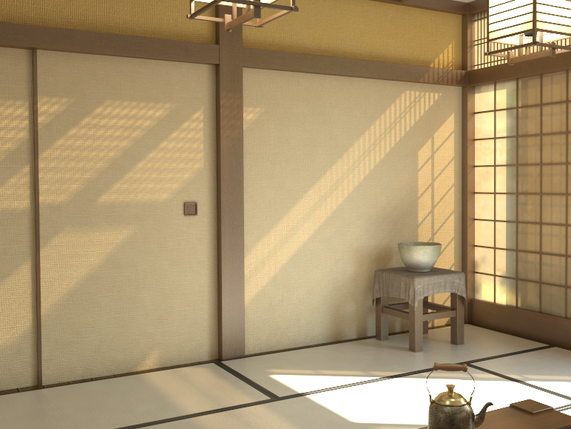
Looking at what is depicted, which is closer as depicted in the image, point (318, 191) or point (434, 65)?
point (318, 191)

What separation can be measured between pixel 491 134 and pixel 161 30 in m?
3.10

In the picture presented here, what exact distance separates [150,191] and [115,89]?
757 millimetres

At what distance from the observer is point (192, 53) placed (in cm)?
477

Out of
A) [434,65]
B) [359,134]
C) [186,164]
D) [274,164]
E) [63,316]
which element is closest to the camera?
[63,316]

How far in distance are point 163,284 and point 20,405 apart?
1.25 m

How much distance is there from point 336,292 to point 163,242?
1.59 m

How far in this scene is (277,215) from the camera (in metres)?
5.25

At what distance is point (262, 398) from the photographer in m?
4.10

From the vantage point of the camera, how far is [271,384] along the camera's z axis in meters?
4.38

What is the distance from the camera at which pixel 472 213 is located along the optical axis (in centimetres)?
617

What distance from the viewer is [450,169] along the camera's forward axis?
240 inches

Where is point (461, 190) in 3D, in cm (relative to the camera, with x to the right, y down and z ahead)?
(166, -22, 619)

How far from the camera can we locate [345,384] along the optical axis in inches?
171

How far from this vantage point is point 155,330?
15.8 ft

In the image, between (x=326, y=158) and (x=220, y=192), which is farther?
(x=326, y=158)

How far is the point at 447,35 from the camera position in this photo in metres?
6.03

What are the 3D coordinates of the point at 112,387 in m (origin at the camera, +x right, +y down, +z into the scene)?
(-1.13, 1.13, 4.34)

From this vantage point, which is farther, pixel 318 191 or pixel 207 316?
pixel 318 191

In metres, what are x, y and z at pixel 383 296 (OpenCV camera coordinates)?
(0.82, 0.69, 5.52)

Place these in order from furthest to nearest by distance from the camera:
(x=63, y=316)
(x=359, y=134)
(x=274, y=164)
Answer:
(x=359, y=134) → (x=274, y=164) → (x=63, y=316)

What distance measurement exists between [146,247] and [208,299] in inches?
24.9

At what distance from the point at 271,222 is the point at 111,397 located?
1.81 metres
